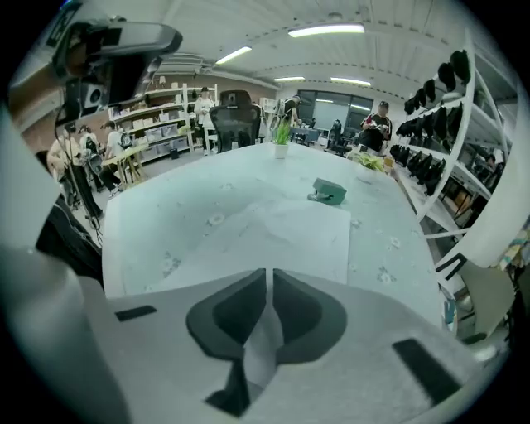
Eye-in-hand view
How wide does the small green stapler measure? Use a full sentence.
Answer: The small green stapler is approximately 3.7 cm in width.
